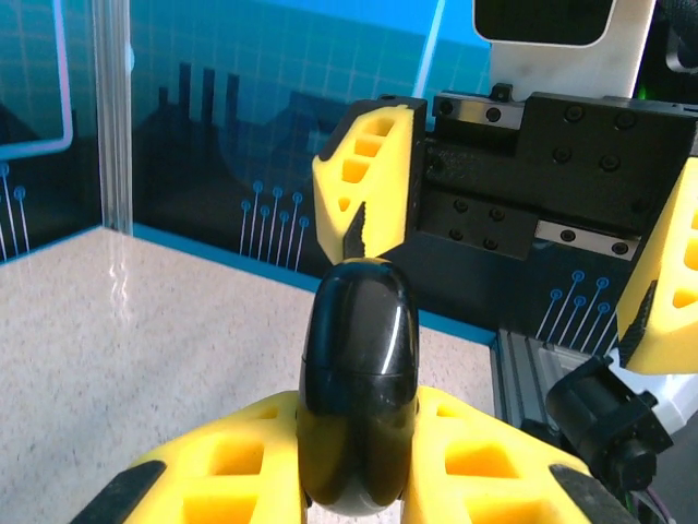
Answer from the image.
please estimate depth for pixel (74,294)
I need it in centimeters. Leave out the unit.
57.1
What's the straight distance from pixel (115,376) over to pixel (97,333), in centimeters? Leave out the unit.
8.4
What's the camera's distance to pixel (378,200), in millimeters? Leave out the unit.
143
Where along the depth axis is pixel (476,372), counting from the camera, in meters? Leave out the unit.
0.589
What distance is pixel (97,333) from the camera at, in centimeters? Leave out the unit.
51.2
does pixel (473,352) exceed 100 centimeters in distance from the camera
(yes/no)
No.
